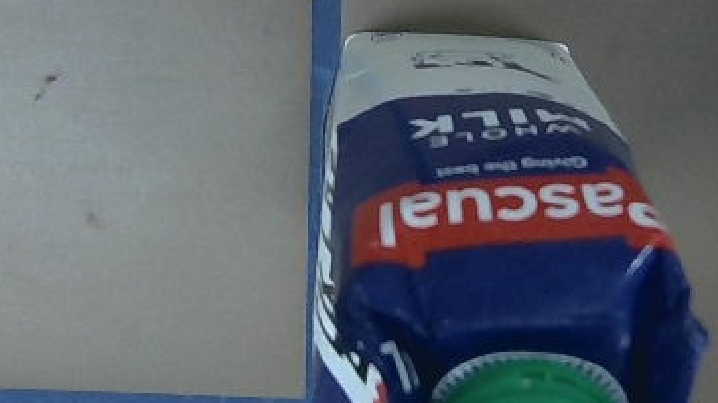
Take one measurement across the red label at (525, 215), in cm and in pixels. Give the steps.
Physical size ≈ 5.0 cm
Edges: (353, 228), (652, 207)
Size in the image = √((652 − 353)² + (228 − 207)²) = 300 px
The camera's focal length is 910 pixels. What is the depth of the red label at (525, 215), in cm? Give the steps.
Distance from the camera = focal length × physical size ÷ size in the image = 910 × 5.0 ÷ 300 = 15.2 cm
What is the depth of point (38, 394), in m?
0.353
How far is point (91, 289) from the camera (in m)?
0.338
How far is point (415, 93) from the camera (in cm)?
20.8
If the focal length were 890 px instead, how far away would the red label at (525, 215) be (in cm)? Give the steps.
Distance from the camera = focal length × physical size ÷ size in the image = 890 × 5.0 ÷ 300 = 14.8 cm
